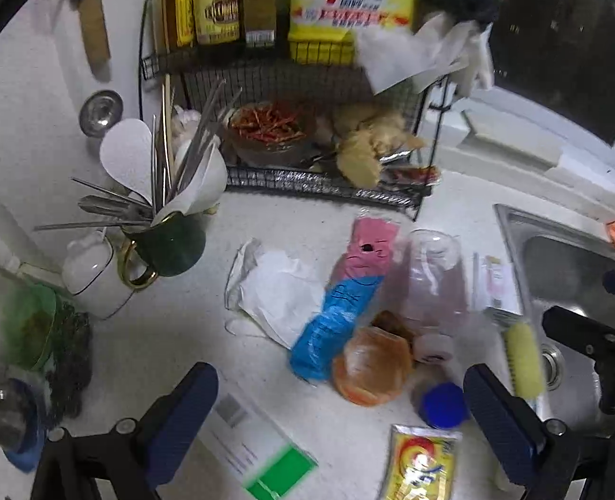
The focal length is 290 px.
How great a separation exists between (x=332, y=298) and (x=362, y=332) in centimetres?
5.6

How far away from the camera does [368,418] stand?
217 mm

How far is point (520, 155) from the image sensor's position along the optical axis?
371 millimetres

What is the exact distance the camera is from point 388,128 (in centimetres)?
32.6

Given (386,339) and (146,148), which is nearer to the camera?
(386,339)

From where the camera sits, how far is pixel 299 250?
331mm

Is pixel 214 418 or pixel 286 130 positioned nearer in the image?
pixel 214 418

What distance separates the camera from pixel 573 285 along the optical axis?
0.406 meters

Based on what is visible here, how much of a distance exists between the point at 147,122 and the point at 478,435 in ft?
1.616

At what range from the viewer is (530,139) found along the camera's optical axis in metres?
0.368

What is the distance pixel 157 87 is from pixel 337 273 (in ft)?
1.108

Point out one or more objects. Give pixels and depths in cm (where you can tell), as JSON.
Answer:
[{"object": "yellow brush", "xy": [526, 359], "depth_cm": 21.5}, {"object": "yellow sachet", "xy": [417, 475], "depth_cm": 17.8}, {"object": "white jar", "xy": [92, 273], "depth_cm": 23.2}, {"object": "black wire rack", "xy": [287, 103]}, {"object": "blue cap", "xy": [445, 404], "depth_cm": 20.6}, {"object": "orange plastic bag", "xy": [372, 368], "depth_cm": 20.3}]

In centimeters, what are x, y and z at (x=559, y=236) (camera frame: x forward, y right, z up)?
(35.8, 43.0, 3.7)

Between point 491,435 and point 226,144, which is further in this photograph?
point 226,144

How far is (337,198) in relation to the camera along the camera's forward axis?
382mm

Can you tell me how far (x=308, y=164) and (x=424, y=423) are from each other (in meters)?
0.308

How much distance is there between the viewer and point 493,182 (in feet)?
1.387

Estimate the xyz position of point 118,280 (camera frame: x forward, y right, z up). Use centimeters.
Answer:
(25.8, -20.1, -2.7)
